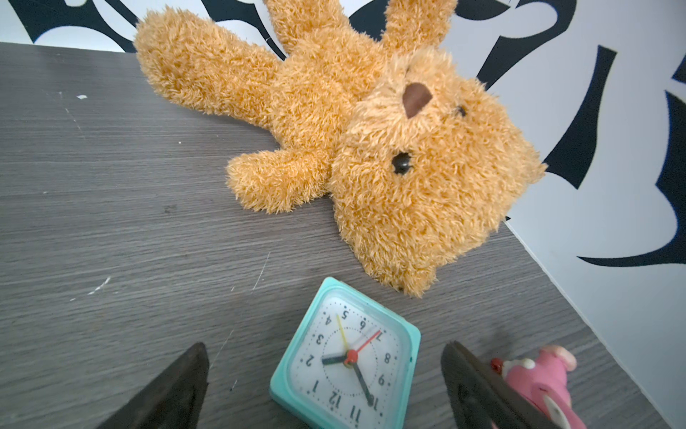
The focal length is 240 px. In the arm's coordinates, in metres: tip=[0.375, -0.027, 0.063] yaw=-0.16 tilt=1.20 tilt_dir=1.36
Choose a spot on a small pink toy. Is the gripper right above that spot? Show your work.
Small pink toy: at (538, 379)
Going straight down, the gripper lands at: (325, 368)
Offset right in the picture ≈ 0.116 m
Offset up in the picture ≈ 0.001 m
Picture right, in the arm's axes = (cos(yaw), sin(yaw)) = (cos(-0.16), sin(-0.16)) = (0.987, -0.159)
Picture up, in the arm's axes = (-sin(yaw), cos(yaw)) = (0.159, 0.987)
Move = offset right · picture right + offset up · picture up = 0.116 · (0.987, -0.159) + 0.001 · (0.159, 0.987) = (0.115, -0.017) m
Target = tip + move = (0.375, -0.027) + (0.115, -0.017) = (0.490, -0.044) m
Length of the move = √(0.115² + (-0.017)²) = 0.116 m
Lined up (within 0.02 m)? 0.116 ≥ 0.02, so no
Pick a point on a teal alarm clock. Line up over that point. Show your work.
Teal alarm clock: at (344, 357)
Going straight down, the gripper lands at: (325, 368)
Offset right in the picture ≈ 0.009 m
Offset up in the picture ≈ 0.005 m
Picture right, in the arm's axes = (cos(yaw), sin(yaw)) = (cos(-0.16), sin(-0.16)) = (0.987, -0.159)
Picture up, in the arm's axes = (-sin(yaw), cos(yaw)) = (0.159, 0.987)
Move = offset right · picture right + offset up · picture up = 0.009 · (0.987, -0.159) + 0.005 · (0.159, 0.987) = (0.010, 0.004) m
Target = tip + move = (0.375, -0.027) + (0.010, 0.004) = (0.385, -0.023) m
Length of the move = √(0.010² + 0.004²) = 0.011 m
Lined up already (within 0.02 m)? 0.011 < 0.02, so yes
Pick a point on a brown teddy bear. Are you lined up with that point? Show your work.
Brown teddy bear: at (370, 141)
Going straight down, the gripper lands at: (325, 368)
Offset right in the picture ≈ 0.018 m
Offset up in the picture ≈ 0.098 m
Picture right, in the arm's axes = (cos(yaw), sin(yaw)) = (cos(-0.16), sin(-0.16)) = (0.987, -0.159)
Picture up, in the arm's axes = (-sin(yaw), cos(yaw)) = (0.159, 0.987)
Move = offset right · picture right + offset up · picture up = 0.018 · (0.987, -0.159) + 0.098 · (0.159, 0.987) = (0.033, 0.094) m
Target = tip + move = (0.375, -0.027) + (0.033, 0.094) = (0.408, 0.067) m
Length of the move = √(0.033² + 0.094²) = 0.100 m
Lined up (within 0.02 m)? 0.100 ≥ 0.02, so no
